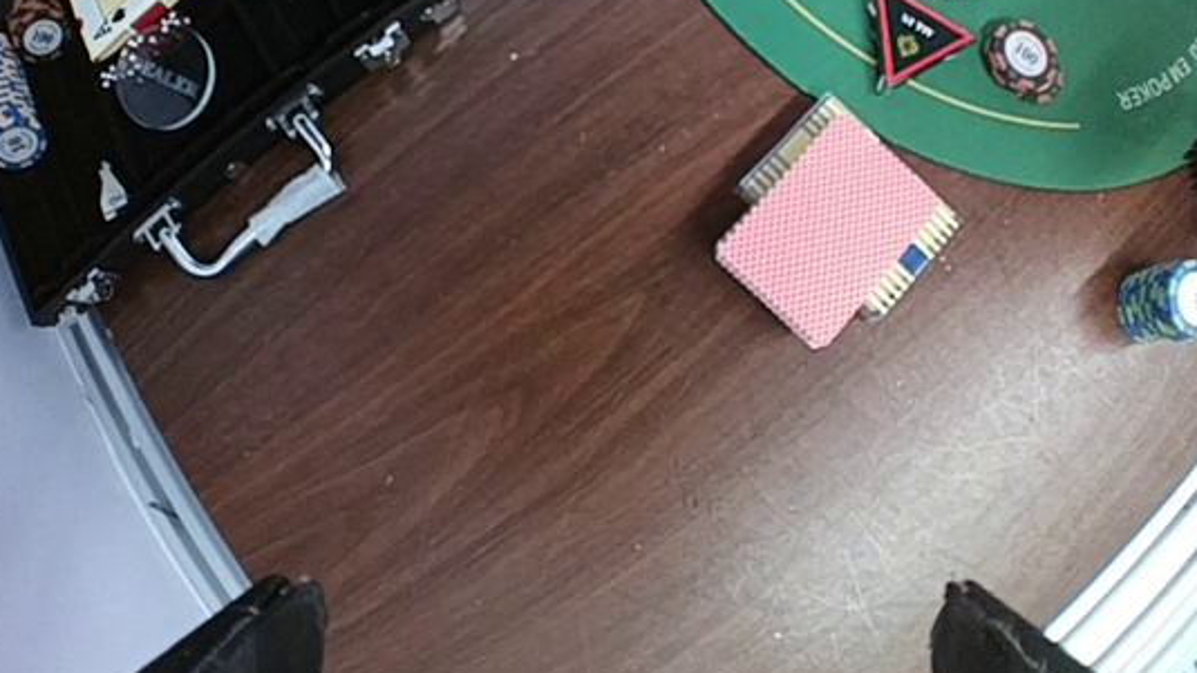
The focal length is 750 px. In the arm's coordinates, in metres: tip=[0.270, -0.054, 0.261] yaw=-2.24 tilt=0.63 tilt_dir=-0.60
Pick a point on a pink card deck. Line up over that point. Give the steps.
Pink card deck: at (835, 233)
Going straight down, the gripper lands at: (645, 469)
Offset right in the picture ≈ 0.084 m
Offset up in the picture ≈ 0.103 m
Picture right, in the arm's axes = (cos(yaw), sin(yaw)) = (cos(-2.24), sin(-2.24)) = (-0.620, -0.784)
Picture up, in the arm's axes = (-sin(yaw), cos(yaw)) = (0.784, -0.620)
Move = offset right * picture right + offset up * picture up = 0.084 * (-0.620, -0.784) + 0.103 * (0.784, -0.620) = (0.029, -0.130) m
Goal = tip + move = (0.270, -0.054) + (0.029, -0.130) = (0.299, -0.184) m
Distance to move = sqrt(0.029^2 + (-0.130)^2) = 0.133 m
Lined up before moving (within 0.02 m)? 0.133 >= 0.02, so no
